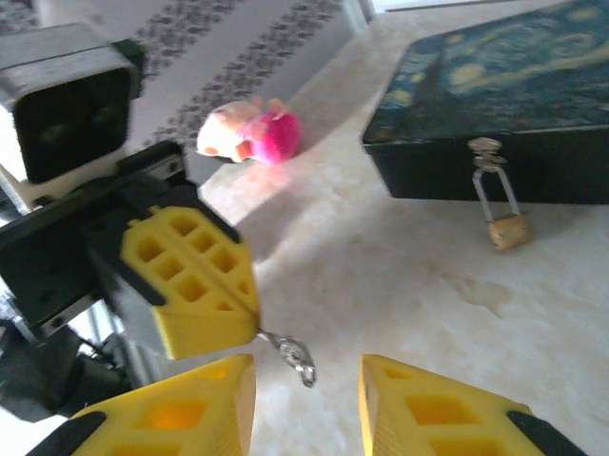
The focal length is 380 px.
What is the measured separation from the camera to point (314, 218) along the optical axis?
473 mm

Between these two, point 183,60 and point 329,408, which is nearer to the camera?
point 329,408

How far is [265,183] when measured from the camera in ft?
1.891

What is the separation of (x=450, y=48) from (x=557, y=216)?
20.7cm

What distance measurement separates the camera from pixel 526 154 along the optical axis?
295mm

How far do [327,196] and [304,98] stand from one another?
0.286 metres

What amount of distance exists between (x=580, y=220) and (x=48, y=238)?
366mm

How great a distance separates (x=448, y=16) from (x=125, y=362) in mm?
710

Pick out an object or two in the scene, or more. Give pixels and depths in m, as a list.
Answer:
- desk (381, 275): 0.372 m
- clasp (485, 150): 0.306 m
- pink plush toy (249, 137): 0.555 m
- dark-blue painted box (514, 96): 0.307 m
- key (290, 350): 0.150 m

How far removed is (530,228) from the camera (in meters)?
0.323

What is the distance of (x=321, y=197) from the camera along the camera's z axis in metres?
0.492

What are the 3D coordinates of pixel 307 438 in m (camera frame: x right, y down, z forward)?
(0.003, 0.172, 0.309)

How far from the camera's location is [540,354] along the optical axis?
0.865ft

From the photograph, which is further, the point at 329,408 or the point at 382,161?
the point at 382,161

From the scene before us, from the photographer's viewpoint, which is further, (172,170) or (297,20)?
(297,20)

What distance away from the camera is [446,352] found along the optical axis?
297 millimetres

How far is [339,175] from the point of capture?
0.500 meters

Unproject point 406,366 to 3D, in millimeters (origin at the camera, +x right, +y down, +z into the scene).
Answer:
(23, 30, 83)
